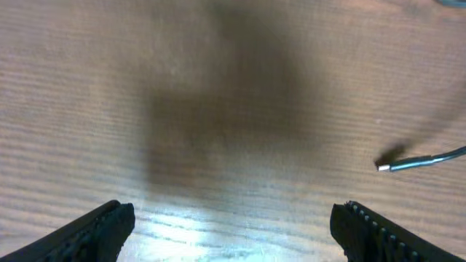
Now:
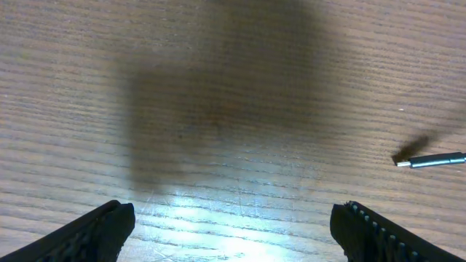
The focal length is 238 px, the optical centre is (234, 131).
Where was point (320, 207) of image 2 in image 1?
[313, 208]
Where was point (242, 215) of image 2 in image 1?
[244, 215]
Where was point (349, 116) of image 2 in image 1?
[334, 127]
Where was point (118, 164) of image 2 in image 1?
[137, 168]
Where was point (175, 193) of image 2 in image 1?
[185, 194]
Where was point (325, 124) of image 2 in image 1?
[314, 133]
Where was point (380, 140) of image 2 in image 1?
[362, 148]
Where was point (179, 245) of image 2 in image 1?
[188, 243]
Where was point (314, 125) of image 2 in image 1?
[305, 135]
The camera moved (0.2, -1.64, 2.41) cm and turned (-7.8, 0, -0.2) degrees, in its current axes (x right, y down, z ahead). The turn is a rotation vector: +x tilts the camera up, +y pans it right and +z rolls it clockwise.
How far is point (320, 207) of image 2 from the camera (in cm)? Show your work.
In image 1: (313, 208)
Lens distortion: small
Without the rotation = (313, 208) rotated by (7.8, 0, 0.2) degrees = (310, 174)
Parallax in y = 174 − 207 = -33 px
Pixels from centre = 174 − 131 = 43 px
Depth = (focal length × move down − pixels from centre × move ahead) ÷ parallax = (238 × (-1.64) − 43 × 2.41) ÷ (-33) = (-390.32 − 103.63) ÷ (-33) = -493.95 ÷ (-33) = 15.0 cm
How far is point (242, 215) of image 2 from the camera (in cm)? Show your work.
In image 1: (244, 215)
Lens distortion: small
Without the rotation = (244, 215) rotated by (7.8, 0, 0.2) degrees = (243, 180)
Parallax in y = 180 − 215 = -35 px
Pixels from centre = 180 − 131 = 49 px
Depth = (focal length × move down − pixels from centre × move ahead) ÷ parallax = (238 × (-1.64) − 49 × 2.41) ÷ (-35) = (-390.32 − 118.09) ÷ (-35) = -508.41 ÷ (-35) = 14.5 cm
